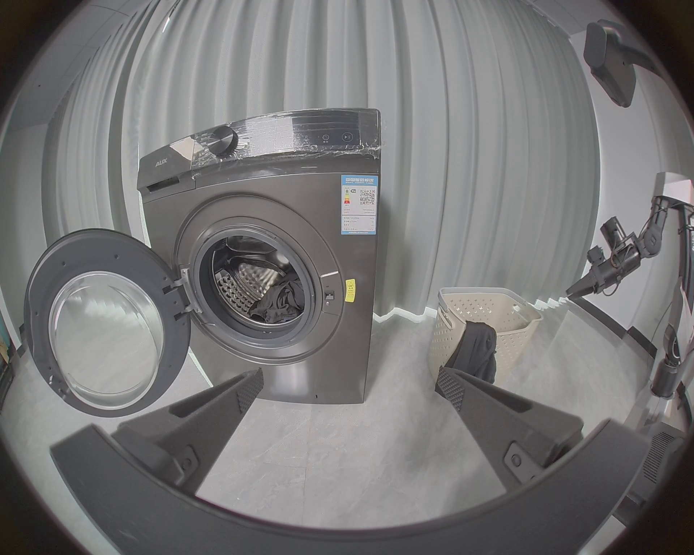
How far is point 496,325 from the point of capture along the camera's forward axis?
0.717 metres

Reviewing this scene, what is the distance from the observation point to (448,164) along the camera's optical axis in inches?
31.45

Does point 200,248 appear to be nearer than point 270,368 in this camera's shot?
Yes

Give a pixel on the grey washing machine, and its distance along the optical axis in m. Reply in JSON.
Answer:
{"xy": [290, 290], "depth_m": 0.571}

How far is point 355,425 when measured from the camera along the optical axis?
1.728 feet

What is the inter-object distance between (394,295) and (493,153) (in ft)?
3.236

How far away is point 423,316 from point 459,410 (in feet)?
3.690

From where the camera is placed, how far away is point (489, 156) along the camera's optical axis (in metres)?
0.739

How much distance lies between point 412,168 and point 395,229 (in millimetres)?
326

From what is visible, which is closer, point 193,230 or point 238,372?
point 193,230

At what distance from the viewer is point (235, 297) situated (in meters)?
0.592

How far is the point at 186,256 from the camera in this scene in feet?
1.249

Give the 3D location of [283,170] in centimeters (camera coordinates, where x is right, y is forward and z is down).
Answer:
(-11.3, 30.2, -19.1)

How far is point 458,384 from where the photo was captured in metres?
0.077

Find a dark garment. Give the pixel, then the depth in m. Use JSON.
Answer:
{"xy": [475, 350], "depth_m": 0.459}

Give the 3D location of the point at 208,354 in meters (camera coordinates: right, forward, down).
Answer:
(-0.447, 0.496, 0.254)

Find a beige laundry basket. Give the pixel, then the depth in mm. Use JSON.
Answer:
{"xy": [447, 318], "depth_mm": 576}

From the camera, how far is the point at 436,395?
2.014 ft

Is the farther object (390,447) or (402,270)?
(402,270)

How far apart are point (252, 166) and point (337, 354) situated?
47.3 cm
